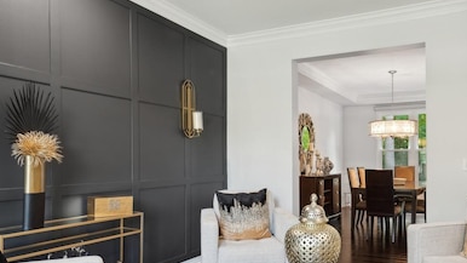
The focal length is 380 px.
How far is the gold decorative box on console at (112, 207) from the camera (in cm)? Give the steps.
Edges: (87, 207), (133, 206)
Actual span ~ 35.1 cm
Span in pixels = sqrt((133 - 87)**2 + (207 - 206)**2) = 46 px
Depth = focal length * actual span / span in pixels = 380 * 35.1 / 46 = 290.0 cm
